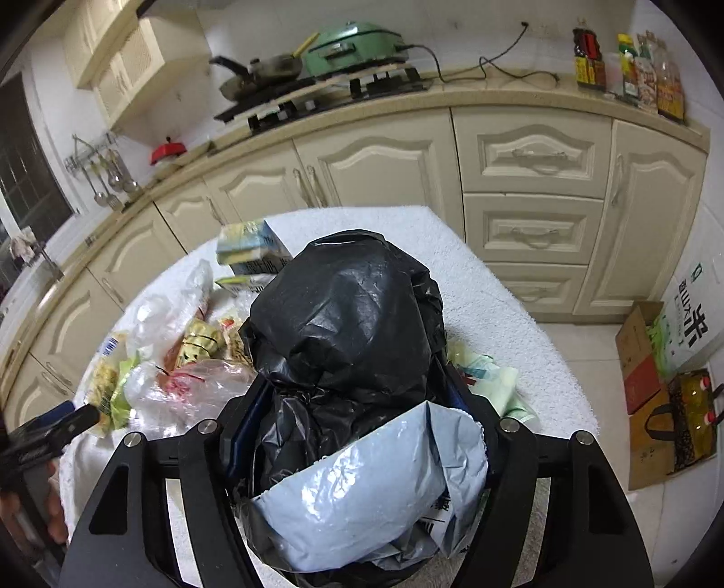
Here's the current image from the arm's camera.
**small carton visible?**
yes

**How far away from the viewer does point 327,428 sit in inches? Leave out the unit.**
3.2

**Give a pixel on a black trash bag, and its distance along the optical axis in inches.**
349,325, 3.4 in

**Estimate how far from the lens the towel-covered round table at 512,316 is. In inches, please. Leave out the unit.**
5.7

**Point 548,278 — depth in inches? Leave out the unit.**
26.8

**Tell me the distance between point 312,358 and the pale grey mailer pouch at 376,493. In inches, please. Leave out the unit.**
1.8

